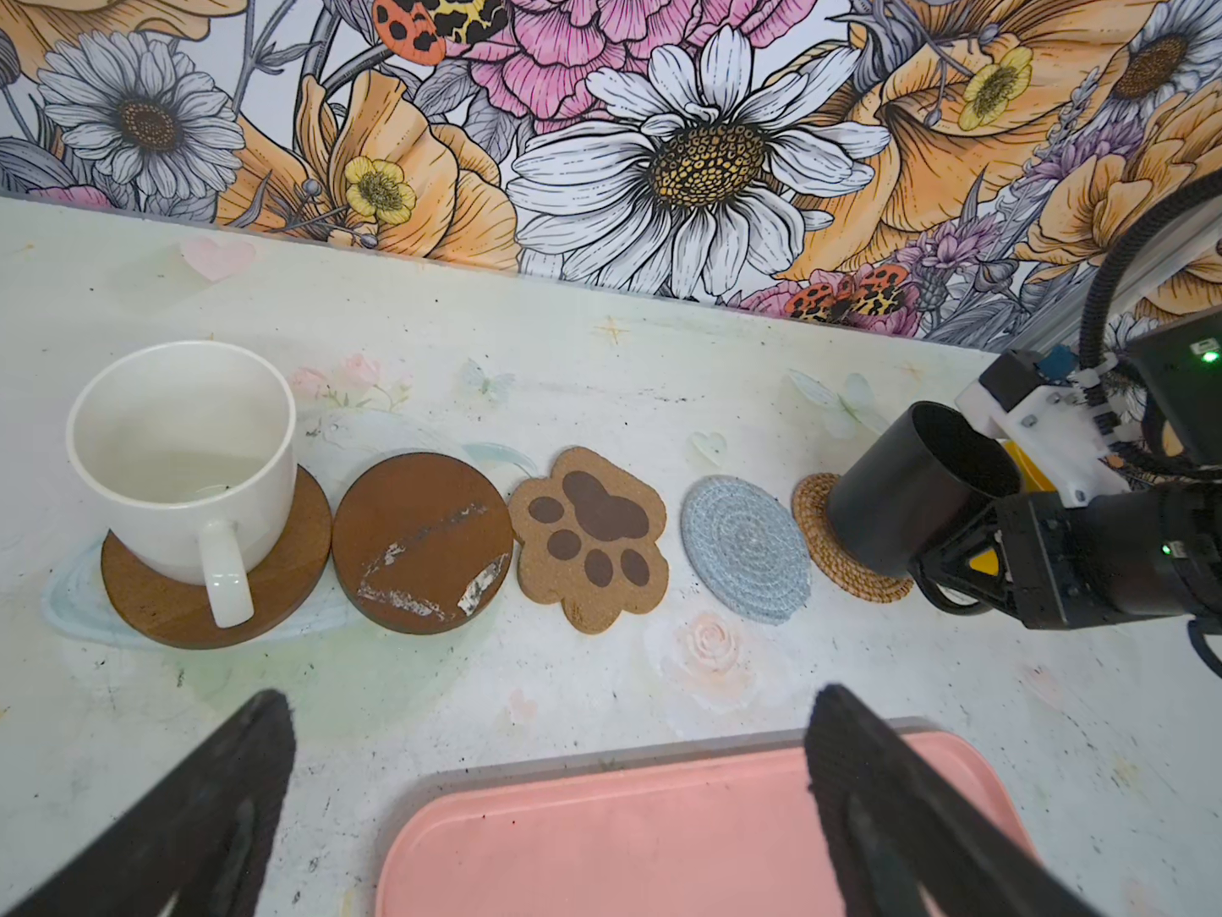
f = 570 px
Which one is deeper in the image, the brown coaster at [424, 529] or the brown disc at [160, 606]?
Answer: The brown coaster
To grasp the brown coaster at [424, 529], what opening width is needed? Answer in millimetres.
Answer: Approx. 106 mm
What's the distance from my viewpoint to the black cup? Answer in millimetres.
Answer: Approx. 366 mm
